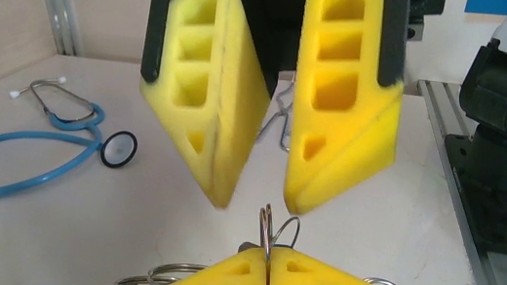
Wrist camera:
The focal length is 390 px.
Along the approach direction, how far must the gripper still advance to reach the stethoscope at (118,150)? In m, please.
approx. 0.320 m
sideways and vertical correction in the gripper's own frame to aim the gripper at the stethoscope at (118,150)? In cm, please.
17.3 cm left, 14.7 cm down
